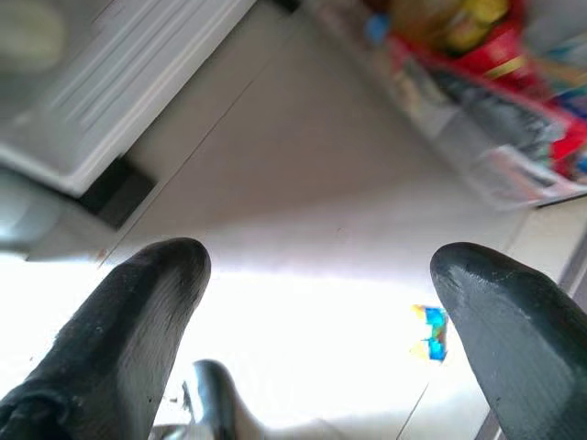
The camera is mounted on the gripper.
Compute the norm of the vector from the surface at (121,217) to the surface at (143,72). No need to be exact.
244 millimeters.
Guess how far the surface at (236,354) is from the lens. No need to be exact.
632 millimeters.
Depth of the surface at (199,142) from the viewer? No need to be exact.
675 millimeters.
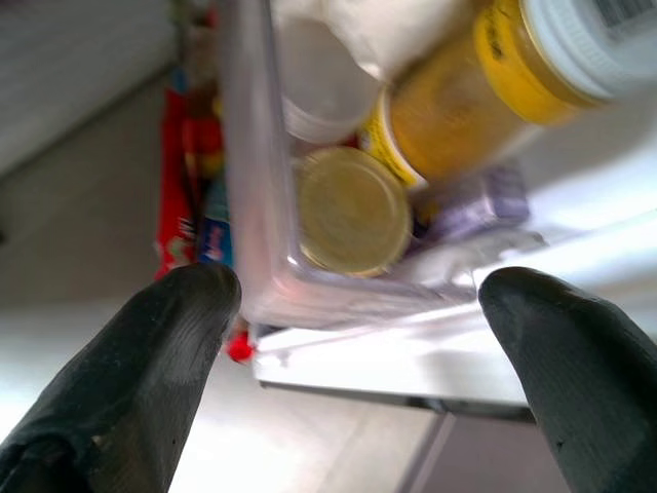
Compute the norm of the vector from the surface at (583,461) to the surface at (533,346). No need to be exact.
20 millimeters.
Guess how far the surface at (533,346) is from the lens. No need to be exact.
81 millimeters.
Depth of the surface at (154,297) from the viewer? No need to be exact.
74 millimeters.
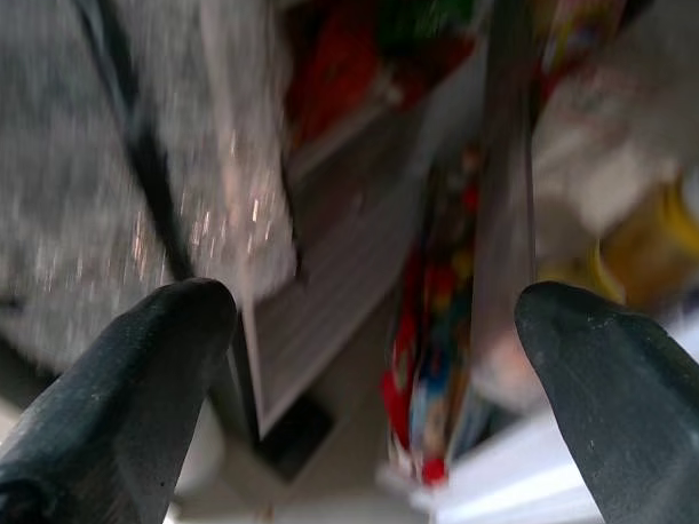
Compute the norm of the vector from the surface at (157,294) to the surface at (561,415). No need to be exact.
79 millimeters.
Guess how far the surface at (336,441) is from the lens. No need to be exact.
852 millimeters.
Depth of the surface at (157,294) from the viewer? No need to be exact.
84 millimeters.
